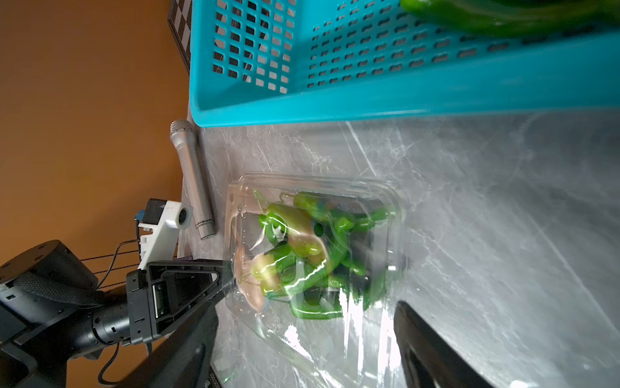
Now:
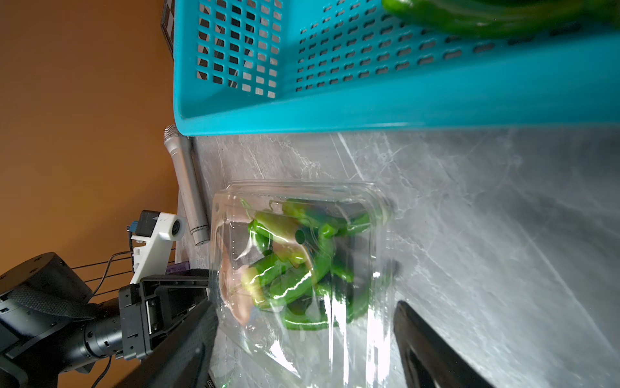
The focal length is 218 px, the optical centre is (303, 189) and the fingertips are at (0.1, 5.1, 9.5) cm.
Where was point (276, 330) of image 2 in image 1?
[289, 317]
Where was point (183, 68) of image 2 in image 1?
[200, 61]
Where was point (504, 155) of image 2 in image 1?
[516, 149]
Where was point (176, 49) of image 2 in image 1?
[193, 42]
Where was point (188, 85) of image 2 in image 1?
[204, 78]
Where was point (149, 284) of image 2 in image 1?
[156, 269]
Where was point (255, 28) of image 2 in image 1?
[269, 24]
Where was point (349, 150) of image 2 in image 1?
[361, 145]
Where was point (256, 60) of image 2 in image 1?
[269, 56]
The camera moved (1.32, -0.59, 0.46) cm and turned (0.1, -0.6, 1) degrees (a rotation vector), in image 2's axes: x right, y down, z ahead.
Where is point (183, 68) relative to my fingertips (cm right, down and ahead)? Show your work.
Same point in image 1: (200, 61)
Lens distortion: small
Without the rotation = (200, 61) rotated by (-0.1, 0.6, -1) degrees = (201, 64)
Disparity in x = 201 − 183 = 18 px
Pixels from centre = 201 − 303 = -102 px
Depth = (focal length × move right − pixels from centre × move ahead) ÷ disparity = (218 × 1.32 − (-102) × 0.46) ÷ 18 = (287.76 − (-46.92)) ÷ 18 = 334.68 ÷ 18 = 18.6 cm
Right of the camera ≈ -10.3 cm
Down from the camera ≈ -9.7 cm
Offset = (right, down, depth) − fingertips = (-10.3, -9.7, 18.6) − (0.1, 5.1, 9.5) = (-10.4, -14.8, 9.1) cm
If I closed now, would that point be between the fingertips? no
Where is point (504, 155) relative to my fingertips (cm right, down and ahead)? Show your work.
Same point in image 1: (516, 149)
Lens distortion: small
Without the rotation = (516, 149) rotated by (-0.1, 0.6, -1) degrees = (520, 145)
Disparity in x = 520 − 504 = 16 px
Pixels from centre = 520 − 303 = 217 px
Depth = (focal length × move right − pixels from centre × move ahead) ÷ disparity = (218 × 1.32 − 217 × 0.46) ÷ 16 = (287.76 − 99.82) ÷ 16 = 187.94 ÷ 16 = 11.7 cm
Right of the camera = (x − centre x) × depth ÷ focal length = (504 − 303) × 11.7 ÷ 218 = 10.8 cm
Down from the camera = (y − centre y) × depth ÷ focal length = (155 − 189) × 11.7 ÷ 218 = -1.8 cm
Offset = (right, down, depth) − fingertips = (10.8, -1.8, 11.7) − (0.1, 5.1, 9.5) = (10.7, -6.9, 2.2) cm
If I closed now, would that point be between the fingertips? no
